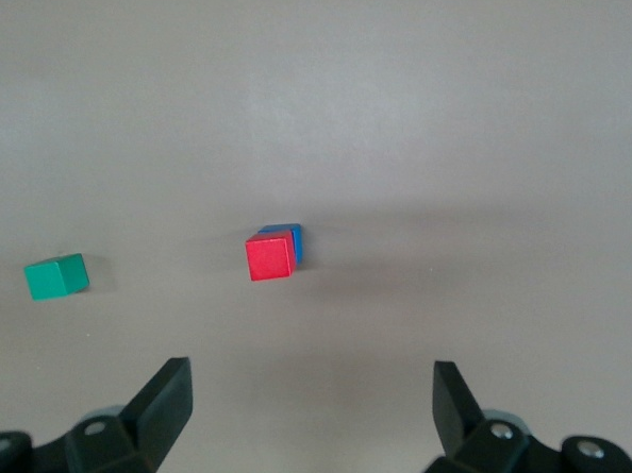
L/R of the red block at 268,257 w.r.t. gripper = Left.
camera-to-red block at 268,257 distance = 48.5cm.
